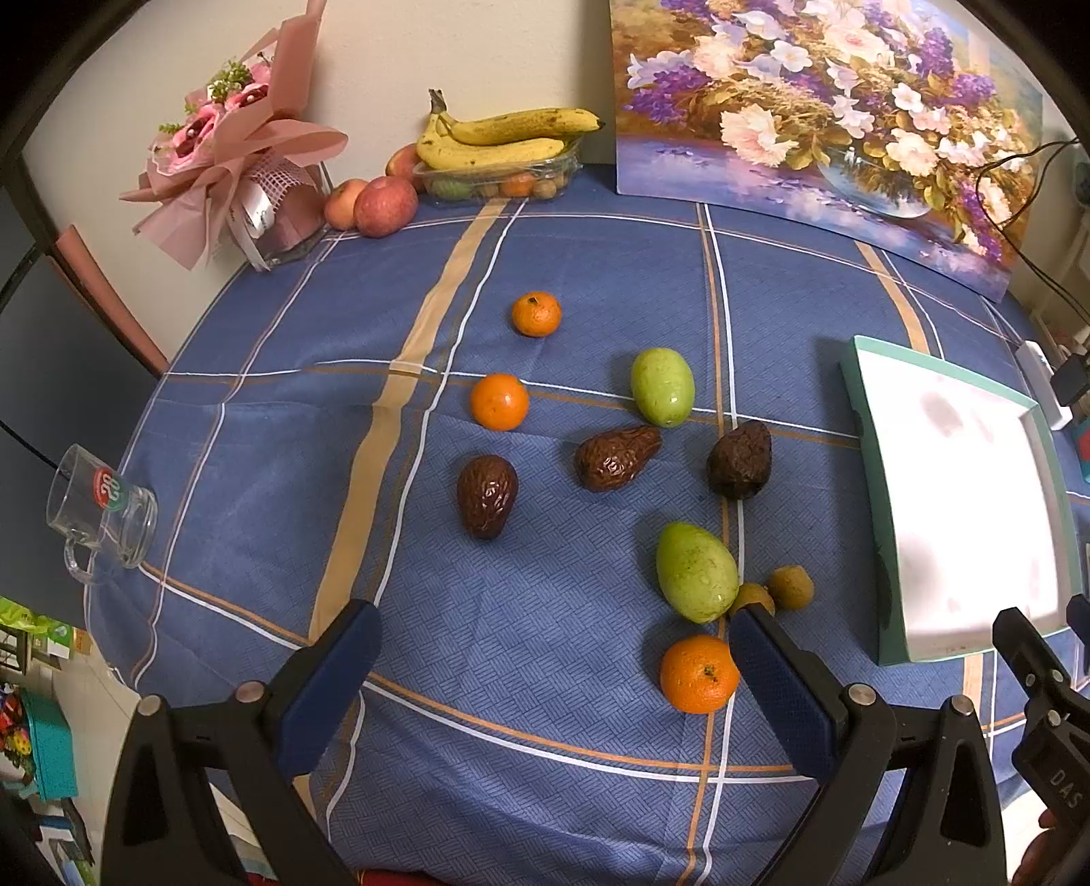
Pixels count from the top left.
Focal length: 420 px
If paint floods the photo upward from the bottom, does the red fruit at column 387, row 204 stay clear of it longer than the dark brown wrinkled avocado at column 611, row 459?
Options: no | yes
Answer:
yes
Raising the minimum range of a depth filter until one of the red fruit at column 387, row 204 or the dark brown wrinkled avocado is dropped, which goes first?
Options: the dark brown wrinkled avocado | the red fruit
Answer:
the dark brown wrinkled avocado
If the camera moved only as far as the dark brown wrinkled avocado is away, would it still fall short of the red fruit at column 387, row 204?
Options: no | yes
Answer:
yes
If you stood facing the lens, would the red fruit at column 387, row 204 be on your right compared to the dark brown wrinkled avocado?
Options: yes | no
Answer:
yes
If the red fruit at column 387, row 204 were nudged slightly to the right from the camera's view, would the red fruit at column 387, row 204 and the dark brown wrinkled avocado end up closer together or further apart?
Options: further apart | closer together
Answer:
closer together
